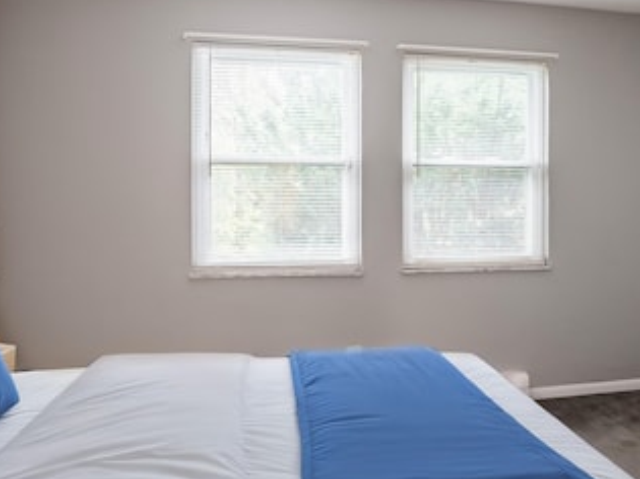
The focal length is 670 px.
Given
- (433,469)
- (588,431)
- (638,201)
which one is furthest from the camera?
(638,201)

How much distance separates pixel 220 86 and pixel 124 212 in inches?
36.1

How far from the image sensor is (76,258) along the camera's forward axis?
4066 millimetres

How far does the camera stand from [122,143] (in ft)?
13.3

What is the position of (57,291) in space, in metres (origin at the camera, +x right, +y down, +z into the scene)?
(-1.46, 0.29, 4.07)

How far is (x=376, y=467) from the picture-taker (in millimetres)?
1669

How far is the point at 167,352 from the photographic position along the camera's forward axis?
4113mm

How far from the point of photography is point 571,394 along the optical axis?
435 cm

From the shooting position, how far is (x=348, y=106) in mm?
4140

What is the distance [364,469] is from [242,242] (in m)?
2.62

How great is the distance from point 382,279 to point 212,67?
1634mm

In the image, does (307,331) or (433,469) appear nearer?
(433,469)

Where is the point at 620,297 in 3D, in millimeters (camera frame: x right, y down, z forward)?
(2065, 400, 4396)

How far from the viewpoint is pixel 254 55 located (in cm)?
408

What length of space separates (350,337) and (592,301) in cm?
166

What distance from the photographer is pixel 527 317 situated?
4317 mm

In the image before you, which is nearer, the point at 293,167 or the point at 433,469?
the point at 433,469

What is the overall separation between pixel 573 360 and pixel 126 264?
2.90 meters

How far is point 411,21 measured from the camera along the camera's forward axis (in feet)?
13.5

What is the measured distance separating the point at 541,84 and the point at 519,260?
1182 millimetres

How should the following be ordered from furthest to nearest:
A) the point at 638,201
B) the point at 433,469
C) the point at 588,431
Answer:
the point at 638,201, the point at 588,431, the point at 433,469

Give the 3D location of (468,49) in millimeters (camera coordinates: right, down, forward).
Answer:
(950, -1213, 4155)

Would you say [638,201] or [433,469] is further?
[638,201]
